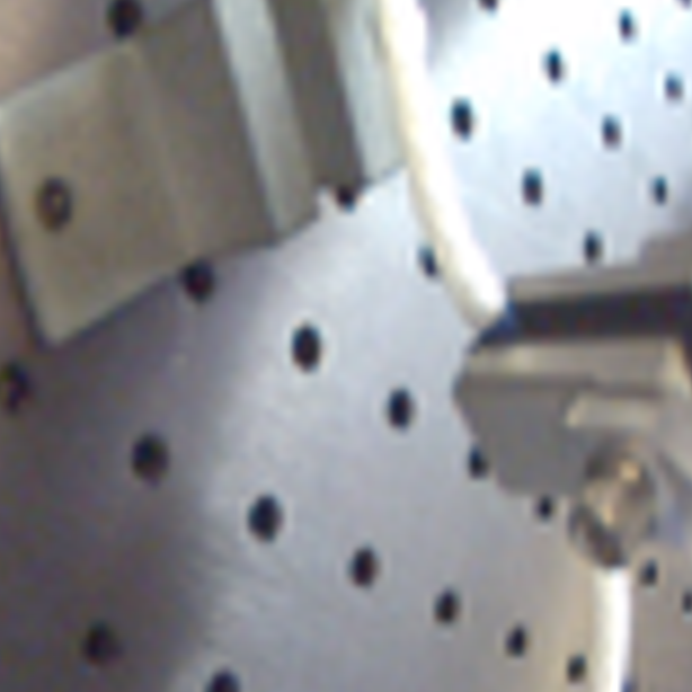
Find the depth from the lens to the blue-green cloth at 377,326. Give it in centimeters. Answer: This photo doesn't show any blue-green cloth.
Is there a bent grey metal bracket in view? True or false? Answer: True.
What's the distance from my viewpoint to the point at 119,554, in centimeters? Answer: 14.7 centimetres.
